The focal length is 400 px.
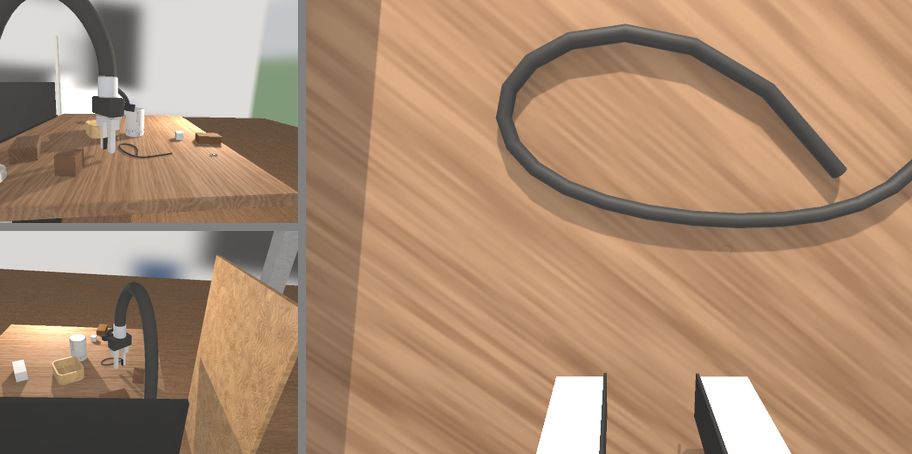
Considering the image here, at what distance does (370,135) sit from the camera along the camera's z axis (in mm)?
120

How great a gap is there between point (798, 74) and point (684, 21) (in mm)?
36

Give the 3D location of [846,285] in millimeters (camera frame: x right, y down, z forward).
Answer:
(76, 19, 128)

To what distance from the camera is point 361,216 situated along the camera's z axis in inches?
4.92

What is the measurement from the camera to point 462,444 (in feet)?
0.464

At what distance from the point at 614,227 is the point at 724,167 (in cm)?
3.8

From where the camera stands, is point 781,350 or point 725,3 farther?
point 781,350

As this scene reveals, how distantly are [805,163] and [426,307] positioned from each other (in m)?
0.127

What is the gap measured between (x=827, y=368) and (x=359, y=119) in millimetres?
167

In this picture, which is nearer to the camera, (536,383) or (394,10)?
(394,10)

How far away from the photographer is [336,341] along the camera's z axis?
0.134m

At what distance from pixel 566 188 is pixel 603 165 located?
14 millimetres

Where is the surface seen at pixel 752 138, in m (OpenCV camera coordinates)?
(0.042, -0.026, 0.119)

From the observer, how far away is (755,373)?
0.441 ft

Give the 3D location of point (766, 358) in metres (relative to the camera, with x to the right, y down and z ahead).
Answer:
(0.052, 0.043, 0.133)

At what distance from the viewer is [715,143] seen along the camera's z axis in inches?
4.69

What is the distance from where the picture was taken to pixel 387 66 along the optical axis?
0.379 ft

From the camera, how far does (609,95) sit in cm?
11.7

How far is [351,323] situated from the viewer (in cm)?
13.2
